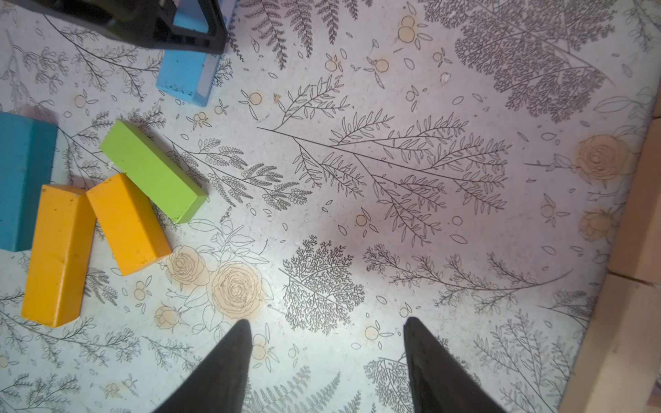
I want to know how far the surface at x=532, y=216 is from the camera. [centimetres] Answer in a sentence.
The depth of the surface at x=532, y=216 is 14.9 cm.

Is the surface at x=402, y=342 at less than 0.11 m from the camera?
no

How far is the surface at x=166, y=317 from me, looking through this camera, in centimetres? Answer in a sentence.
The surface at x=166, y=317 appears at a camera distance of 17.2 cm.

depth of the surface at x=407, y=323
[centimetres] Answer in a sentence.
Along the camera's viewing axis, the surface at x=407, y=323 is 9.3 cm out.

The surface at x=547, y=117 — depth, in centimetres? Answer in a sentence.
Relative to the camera, the surface at x=547, y=117 sits at a depth of 14.7 cm.

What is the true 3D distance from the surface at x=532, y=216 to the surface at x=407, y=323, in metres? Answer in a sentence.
The vector from the surface at x=532, y=216 to the surface at x=407, y=323 has a length of 0.120 m.

